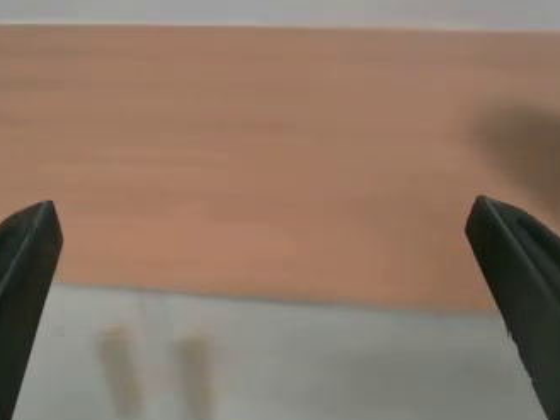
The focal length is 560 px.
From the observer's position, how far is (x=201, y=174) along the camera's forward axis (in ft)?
1.87

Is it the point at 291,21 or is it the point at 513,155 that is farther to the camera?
the point at 291,21

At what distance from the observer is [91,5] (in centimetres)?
92.2

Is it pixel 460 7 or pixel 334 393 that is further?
pixel 460 7

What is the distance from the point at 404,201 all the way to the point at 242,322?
7.67 inches

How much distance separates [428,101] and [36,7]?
2.196ft

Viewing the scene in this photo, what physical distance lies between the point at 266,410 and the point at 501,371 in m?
0.25

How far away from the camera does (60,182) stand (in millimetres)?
549

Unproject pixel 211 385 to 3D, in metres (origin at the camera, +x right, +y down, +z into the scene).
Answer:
(-0.075, 0.190, 0.581)

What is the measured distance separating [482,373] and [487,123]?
29.1 cm

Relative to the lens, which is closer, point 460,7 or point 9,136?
point 9,136

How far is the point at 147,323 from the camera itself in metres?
0.50

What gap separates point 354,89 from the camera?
73.3 cm

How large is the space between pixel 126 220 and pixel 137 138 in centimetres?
14.7

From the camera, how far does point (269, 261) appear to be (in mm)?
474

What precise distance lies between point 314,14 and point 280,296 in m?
0.63

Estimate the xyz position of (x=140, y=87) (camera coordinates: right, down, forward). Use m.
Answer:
(-0.186, -0.161, 0.720)

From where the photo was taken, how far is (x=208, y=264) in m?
0.47

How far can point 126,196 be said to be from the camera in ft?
1.76

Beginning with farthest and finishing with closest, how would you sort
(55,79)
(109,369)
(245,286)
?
(55,79), (109,369), (245,286)

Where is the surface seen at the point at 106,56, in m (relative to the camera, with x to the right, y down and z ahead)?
(-0.256, -0.224, 0.795)

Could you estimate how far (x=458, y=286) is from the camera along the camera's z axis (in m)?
0.46

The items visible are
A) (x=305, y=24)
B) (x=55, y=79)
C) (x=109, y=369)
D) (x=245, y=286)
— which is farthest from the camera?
(x=305, y=24)
